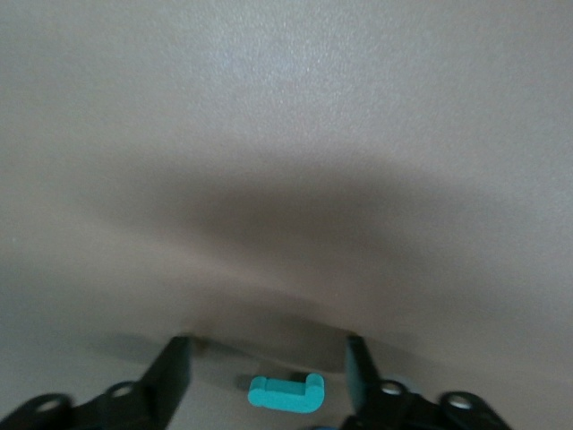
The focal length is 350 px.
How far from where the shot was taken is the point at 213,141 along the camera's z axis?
0.13 meters

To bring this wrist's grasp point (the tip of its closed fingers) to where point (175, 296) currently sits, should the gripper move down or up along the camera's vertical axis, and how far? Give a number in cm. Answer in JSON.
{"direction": "up", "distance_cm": 2.9}

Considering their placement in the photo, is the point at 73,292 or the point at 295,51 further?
the point at 73,292

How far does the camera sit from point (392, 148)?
0.13 meters

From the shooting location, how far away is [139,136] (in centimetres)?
13.1

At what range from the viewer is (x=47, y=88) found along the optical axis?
5.05 inches

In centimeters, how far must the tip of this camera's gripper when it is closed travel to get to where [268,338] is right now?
1.7

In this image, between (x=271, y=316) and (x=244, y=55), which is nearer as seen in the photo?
(x=244, y=55)

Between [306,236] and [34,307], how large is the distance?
124mm

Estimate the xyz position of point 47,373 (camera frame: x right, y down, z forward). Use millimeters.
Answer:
(-112, 71, 159)

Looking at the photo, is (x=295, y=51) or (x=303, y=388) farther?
(x=303, y=388)

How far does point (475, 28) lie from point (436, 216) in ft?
0.22

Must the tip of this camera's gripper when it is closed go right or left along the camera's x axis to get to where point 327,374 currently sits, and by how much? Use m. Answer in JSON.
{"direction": "right", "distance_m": 0.027}

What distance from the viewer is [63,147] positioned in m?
0.13

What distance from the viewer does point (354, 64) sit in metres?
0.12

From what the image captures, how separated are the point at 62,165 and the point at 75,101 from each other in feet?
0.08

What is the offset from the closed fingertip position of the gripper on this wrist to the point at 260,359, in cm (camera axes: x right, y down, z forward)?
(-0.3, 0.0, -1.1)

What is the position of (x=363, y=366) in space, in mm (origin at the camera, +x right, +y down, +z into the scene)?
(27, 54, 127)

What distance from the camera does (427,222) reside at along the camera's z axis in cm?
13.5

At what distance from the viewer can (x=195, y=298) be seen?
0.482ft

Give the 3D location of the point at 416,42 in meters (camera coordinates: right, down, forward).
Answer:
(0.044, -0.061, 0.120)

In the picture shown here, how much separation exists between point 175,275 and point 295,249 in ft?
0.17

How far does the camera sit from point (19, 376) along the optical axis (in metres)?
0.16

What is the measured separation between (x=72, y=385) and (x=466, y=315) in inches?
7.08

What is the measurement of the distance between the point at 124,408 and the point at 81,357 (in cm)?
7.3
